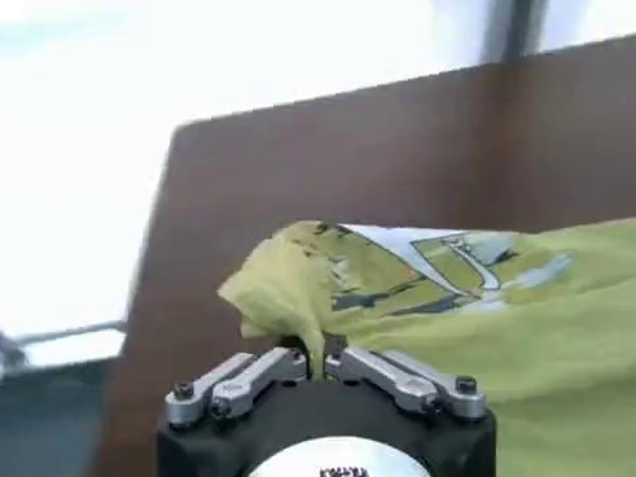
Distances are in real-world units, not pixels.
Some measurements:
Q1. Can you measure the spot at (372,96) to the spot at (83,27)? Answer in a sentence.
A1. The distance from the spot at (372,96) to the spot at (83,27) is 43.1 cm.

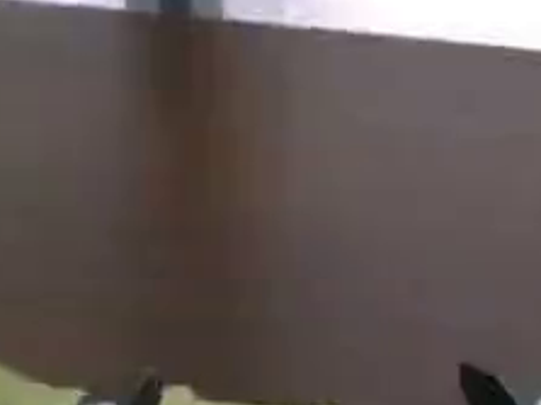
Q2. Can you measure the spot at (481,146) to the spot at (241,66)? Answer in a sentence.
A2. The distance from the spot at (481,146) to the spot at (241,66) is 16.7 cm.

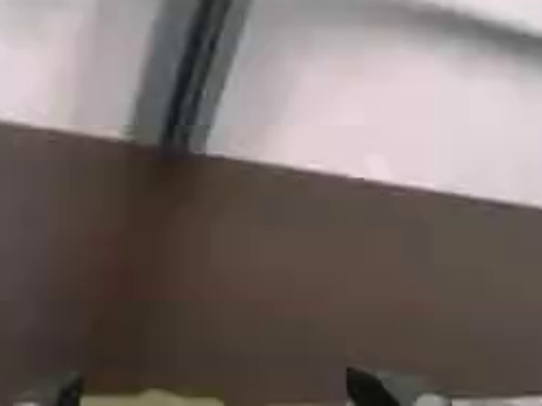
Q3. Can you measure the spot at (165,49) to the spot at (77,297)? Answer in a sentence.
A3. The distance from the spot at (165,49) to the spot at (77,297) is 45.3 cm.

